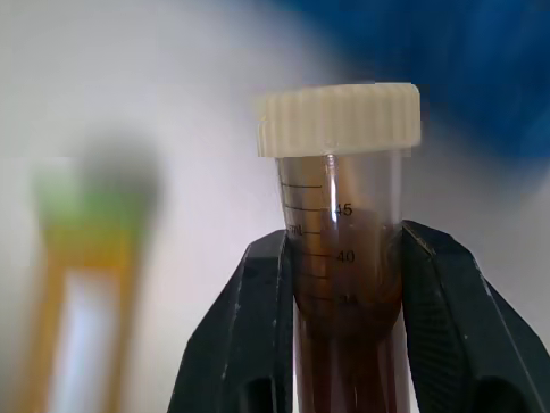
Quick one: depth of point (466,321)?
2.4 in
Looking from the camera, how much further away is point (80,230) than the maroon tube at (344,315)?
3.4 in
distance camera point (219,305)
2.8 in
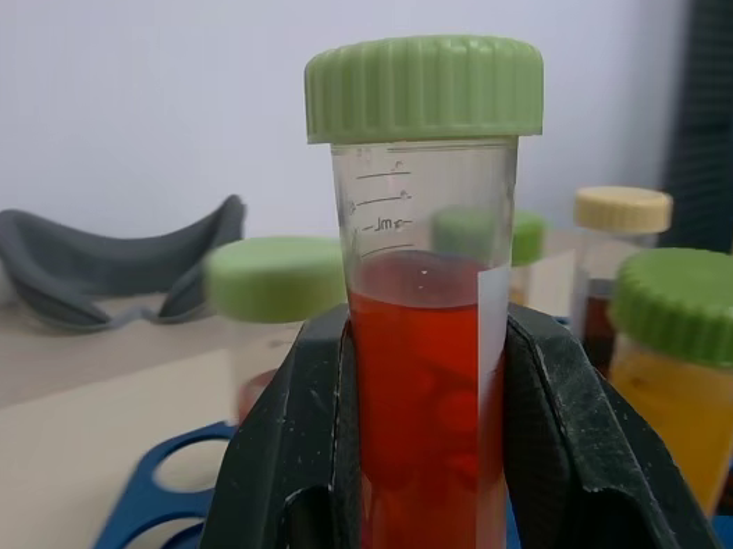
Quick one: depth of the red tube at (426,396)?
3.0 in
distance camera point (697,357)
4.3 in
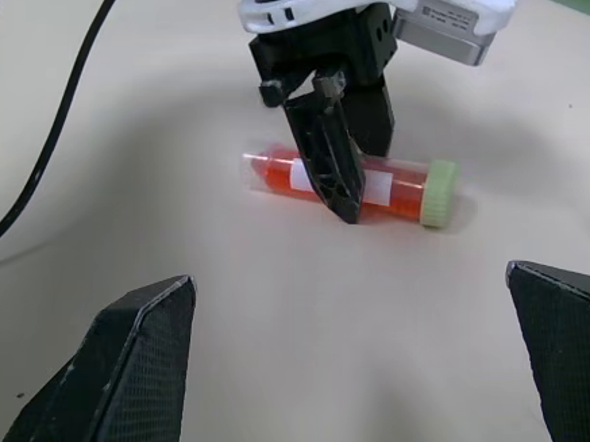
Quick one: depth of the red tube at (407,189)?
10.4 in
distance camera point (326,395)
7.7 in
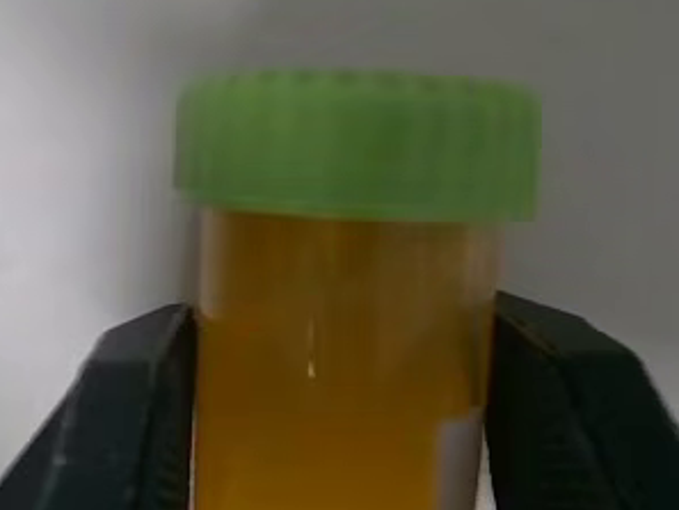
Quick one: depth of point (12,51)?
4.0 in
distance camera point (149,72)
4.1 in
